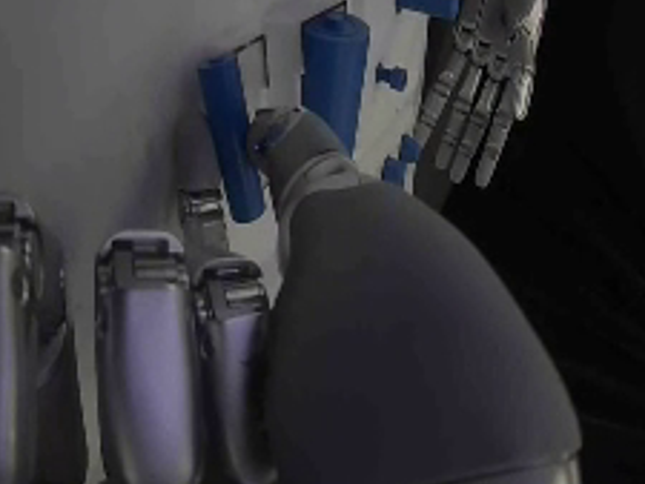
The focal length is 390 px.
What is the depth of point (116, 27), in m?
0.113
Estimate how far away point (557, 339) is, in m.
0.822
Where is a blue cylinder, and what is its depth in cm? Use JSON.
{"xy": [333, 47], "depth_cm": 16.0}
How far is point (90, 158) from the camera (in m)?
0.116
